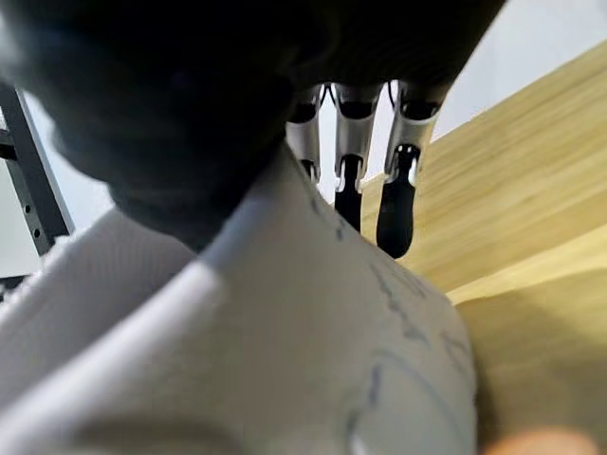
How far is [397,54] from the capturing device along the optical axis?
2.58 inches

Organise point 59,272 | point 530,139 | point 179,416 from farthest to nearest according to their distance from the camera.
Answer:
point 530,139 → point 59,272 → point 179,416

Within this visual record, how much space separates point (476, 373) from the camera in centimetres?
8.9

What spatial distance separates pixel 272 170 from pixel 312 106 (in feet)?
0.24

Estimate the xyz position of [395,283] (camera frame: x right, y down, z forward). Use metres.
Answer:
(0.028, 0.011, 0.079)

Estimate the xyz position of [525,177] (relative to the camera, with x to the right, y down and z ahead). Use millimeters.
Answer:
(98, -26, 123)

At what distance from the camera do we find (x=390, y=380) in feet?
0.21

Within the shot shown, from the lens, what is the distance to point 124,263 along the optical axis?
0.229 ft

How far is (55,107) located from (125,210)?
0.02m

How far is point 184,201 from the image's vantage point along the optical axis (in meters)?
0.06

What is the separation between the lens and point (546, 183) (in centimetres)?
11.9

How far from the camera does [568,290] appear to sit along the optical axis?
93 mm

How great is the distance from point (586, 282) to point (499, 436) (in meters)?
0.06

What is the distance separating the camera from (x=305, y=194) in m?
0.06

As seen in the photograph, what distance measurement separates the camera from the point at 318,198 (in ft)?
0.22

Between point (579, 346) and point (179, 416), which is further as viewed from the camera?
point (579, 346)

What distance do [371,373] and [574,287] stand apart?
3.15 inches

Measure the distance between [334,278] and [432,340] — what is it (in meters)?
0.04

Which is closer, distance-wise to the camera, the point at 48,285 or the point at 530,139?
the point at 48,285

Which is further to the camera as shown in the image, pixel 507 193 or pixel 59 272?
pixel 507 193

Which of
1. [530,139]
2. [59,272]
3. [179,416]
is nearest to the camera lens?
[179,416]

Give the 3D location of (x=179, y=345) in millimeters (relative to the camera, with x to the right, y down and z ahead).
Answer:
(-16, 16, 45)
